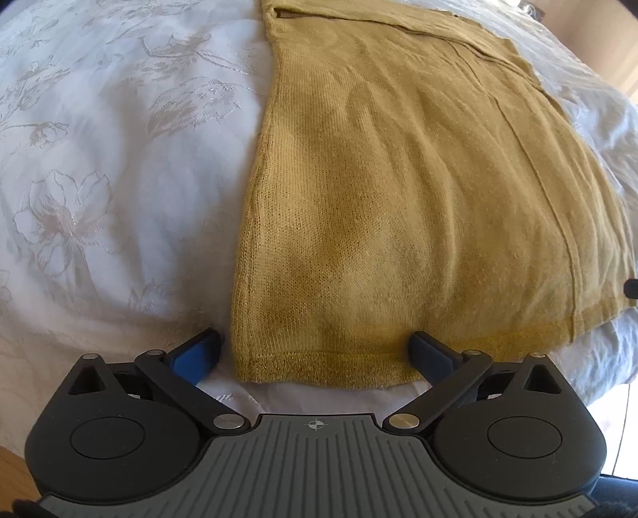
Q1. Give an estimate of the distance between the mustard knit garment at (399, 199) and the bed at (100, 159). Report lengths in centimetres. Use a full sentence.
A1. The vector from the mustard knit garment at (399, 199) to the bed at (100, 159) has a length of 15.9 centimeters.

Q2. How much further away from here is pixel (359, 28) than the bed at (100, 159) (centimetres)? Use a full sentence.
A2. Measured from the camera, pixel (359, 28) sits behind the bed at (100, 159) by 9.5 centimeters.

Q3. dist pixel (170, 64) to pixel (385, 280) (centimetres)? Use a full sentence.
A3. The distance separating pixel (170, 64) and pixel (385, 280) is roughly 20.5 centimeters.

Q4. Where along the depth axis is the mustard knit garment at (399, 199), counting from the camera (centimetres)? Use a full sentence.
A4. The camera sees the mustard knit garment at (399, 199) at a depth of 13.5 centimeters.

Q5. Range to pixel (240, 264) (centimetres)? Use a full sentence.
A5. The estimated depth of pixel (240, 264) from the camera is 11.2 centimeters.

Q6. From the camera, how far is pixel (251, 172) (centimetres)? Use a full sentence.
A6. The distance from the camera to pixel (251, 172) is 12.5 centimeters.

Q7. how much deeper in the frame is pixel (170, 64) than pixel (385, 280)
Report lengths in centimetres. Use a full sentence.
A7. Seen from the camera, pixel (170, 64) lies further off than pixel (385, 280) by about 3.2 centimeters.

